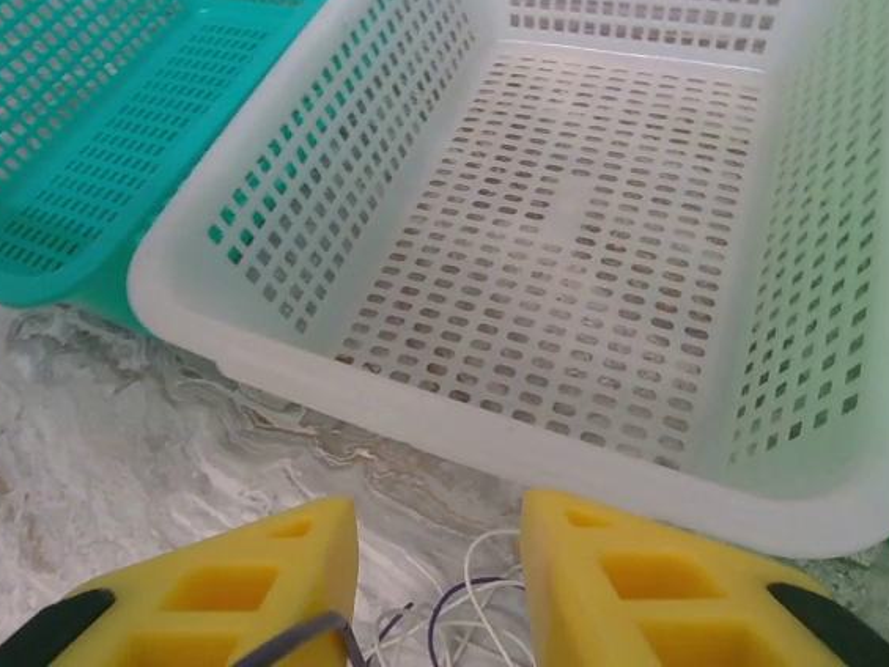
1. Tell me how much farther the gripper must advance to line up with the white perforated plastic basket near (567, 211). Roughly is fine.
26cm.
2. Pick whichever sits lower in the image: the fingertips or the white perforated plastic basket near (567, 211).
The fingertips.
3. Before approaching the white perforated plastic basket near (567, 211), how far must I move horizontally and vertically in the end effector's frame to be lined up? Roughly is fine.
Right: 8cm and down: 3cm.
